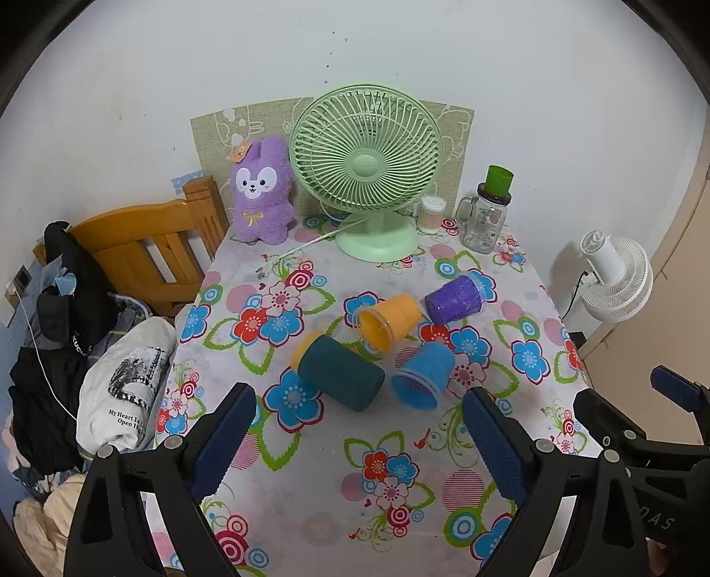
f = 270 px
Could you estimate how far the point at (482, 356) is from the camera? Reply in plain English.
Answer:
The camera is 15.4in from the point at (482, 356).
What's the depth to the point at (431, 269)? Reply in plain English.
Answer:
Depth: 20.2in.
Give the depth of the point at (374, 468) relative to the camera. Reply in plain English.
Answer:
Close to 11.6in.
dist the point at (154, 382) to the point at (145, 321)? Reply in plain English.
Answer:
I'd say 8.5in.
Identify the one closer to the camera: the point at (565, 444) or the point at (154, 382). Reply in plain English.
Answer:
The point at (565, 444) is the nearer one.
Depth of the point at (294, 307) from the viewer? Reply in plain English.
Answer:
The camera is 17.7in from the point at (294, 307).
is the camera less than 40in away from the point at (145, 321)
Return a boolean.
Answer:
True
